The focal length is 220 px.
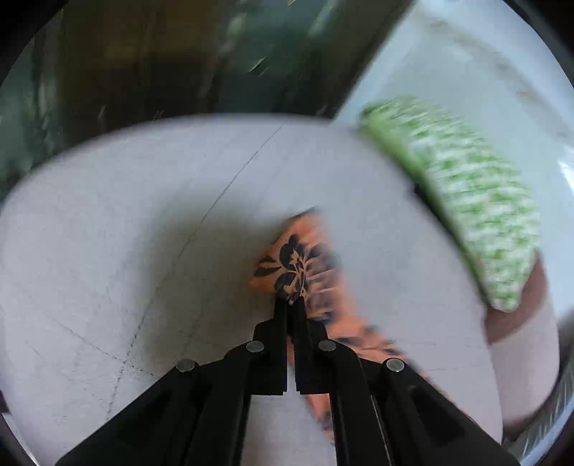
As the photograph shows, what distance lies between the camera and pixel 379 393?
0.06 m

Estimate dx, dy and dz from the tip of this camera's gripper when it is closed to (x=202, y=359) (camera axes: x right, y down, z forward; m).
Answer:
(-0.058, 0.046, 0.002)

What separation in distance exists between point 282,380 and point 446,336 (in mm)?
324

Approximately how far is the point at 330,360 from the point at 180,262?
5.39 inches

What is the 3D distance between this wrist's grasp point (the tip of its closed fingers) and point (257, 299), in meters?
0.05

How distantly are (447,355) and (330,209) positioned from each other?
284 millimetres

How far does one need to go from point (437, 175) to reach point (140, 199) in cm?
44.0

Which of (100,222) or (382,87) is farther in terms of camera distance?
(382,87)

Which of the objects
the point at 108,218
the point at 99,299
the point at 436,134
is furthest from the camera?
the point at 436,134

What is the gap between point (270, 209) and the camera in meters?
0.23

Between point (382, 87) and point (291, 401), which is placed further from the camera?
point (382, 87)

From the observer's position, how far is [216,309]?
157 mm

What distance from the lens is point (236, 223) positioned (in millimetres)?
201

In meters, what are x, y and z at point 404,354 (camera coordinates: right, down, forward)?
(0.136, 0.125, 0.205)

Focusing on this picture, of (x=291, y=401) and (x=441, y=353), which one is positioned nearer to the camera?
(x=291, y=401)

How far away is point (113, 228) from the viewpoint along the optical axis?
0.478ft

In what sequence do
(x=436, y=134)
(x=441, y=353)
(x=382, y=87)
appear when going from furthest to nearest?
(x=382, y=87)
(x=436, y=134)
(x=441, y=353)

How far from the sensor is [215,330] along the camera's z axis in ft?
0.49

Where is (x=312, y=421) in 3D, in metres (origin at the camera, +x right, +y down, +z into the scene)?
(0.022, 0.144, 0.137)

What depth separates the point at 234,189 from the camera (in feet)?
0.72

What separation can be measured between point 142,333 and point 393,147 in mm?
449

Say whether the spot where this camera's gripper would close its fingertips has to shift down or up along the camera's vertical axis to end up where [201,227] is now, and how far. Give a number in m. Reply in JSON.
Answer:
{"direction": "up", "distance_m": 0.050}

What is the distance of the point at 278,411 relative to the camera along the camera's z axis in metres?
0.13

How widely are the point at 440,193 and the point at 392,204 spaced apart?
10.6 centimetres

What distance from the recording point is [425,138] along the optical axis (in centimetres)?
31.3

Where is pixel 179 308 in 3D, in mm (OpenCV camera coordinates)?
(-77, 46, 144)

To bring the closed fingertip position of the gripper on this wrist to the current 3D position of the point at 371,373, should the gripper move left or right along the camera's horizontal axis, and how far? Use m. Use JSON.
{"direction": "right", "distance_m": 0.032}
